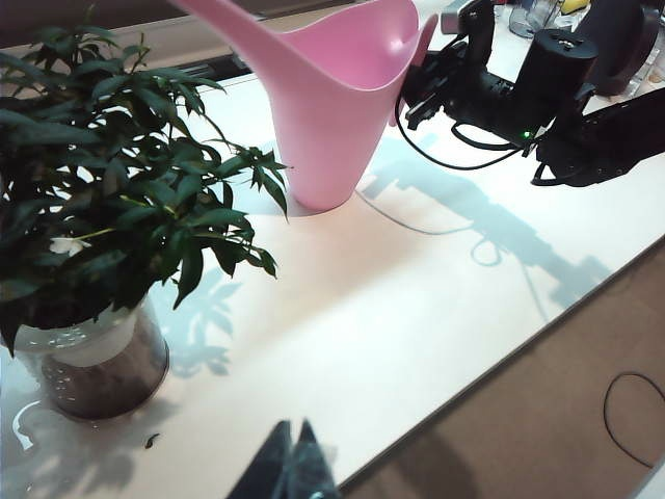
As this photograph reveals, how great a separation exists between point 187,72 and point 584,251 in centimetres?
64.6

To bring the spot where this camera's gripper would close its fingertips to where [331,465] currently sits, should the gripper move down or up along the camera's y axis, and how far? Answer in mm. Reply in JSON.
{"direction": "down", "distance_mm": 149}

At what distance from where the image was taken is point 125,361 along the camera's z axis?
371 millimetres

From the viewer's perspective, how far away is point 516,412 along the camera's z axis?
1291mm

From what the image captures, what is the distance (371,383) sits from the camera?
464mm

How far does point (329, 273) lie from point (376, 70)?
0.23 meters

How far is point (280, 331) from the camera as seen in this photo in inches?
19.17

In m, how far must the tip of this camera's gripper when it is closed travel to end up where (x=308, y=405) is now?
0.36

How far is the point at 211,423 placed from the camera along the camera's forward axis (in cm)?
42.1

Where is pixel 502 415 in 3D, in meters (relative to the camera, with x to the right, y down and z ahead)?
(0.435, 0.444, 1.279)

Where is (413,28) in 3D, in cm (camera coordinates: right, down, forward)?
(7.7, -23.9, 51.0)

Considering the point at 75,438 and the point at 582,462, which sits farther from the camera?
the point at 582,462

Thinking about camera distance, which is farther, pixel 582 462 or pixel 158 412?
pixel 582 462

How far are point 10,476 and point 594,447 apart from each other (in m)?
1.33

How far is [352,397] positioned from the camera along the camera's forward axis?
1.487 feet

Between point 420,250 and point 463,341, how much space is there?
5.03 inches

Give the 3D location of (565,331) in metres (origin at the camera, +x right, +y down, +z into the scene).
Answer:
(0.703, 0.252, 1.486)

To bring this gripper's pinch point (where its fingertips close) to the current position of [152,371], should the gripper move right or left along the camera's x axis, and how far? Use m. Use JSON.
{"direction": "left", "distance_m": 0.157}

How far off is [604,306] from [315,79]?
1.50 m

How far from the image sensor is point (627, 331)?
4.980 feet

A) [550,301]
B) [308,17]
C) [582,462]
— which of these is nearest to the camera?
[550,301]

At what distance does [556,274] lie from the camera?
586 millimetres

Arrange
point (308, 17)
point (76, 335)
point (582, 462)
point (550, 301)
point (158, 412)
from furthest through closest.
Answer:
point (582, 462), point (308, 17), point (550, 301), point (158, 412), point (76, 335)

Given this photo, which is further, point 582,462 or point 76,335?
point 582,462

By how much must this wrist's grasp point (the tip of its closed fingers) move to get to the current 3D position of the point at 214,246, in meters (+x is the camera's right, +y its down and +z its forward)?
(-0.075, -0.040, 0.217)

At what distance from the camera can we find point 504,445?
4.030ft

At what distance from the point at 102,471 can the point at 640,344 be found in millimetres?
1586
